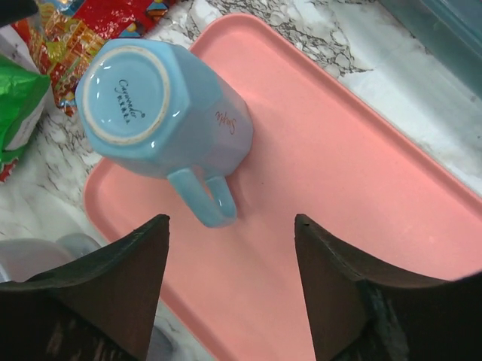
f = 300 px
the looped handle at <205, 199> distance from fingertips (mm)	29
